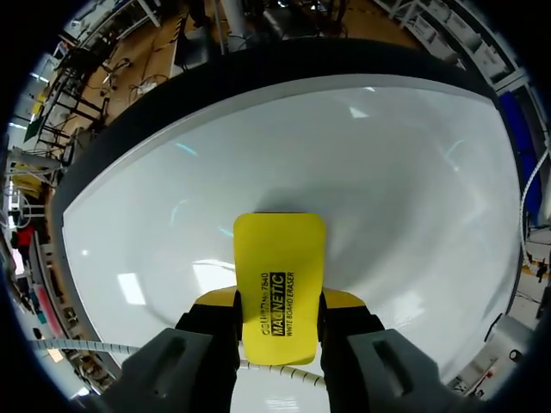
Prompt: What's the difference between how far the bare whiteboard seen at [396, 172] is and how far point [312, 314] is from the camera?
Response: Around 3.0 cm

Prompt: I want to know how far the eraser seen at [280, 275] is from the camera.
Response: Around 8.7 cm

Prompt: Is point [424, 196] less than 8.4 cm out from the lens? Yes or no?
Response: No

Prompt: Seen from the camera, which is farther off, point [423, 169] or point [305, 354]?
Response: Point [423, 169]

Prompt: The bare whiteboard seen at [396, 172] to the eraser seen at [280, 275], how far?
Response: Around 11.4 cm

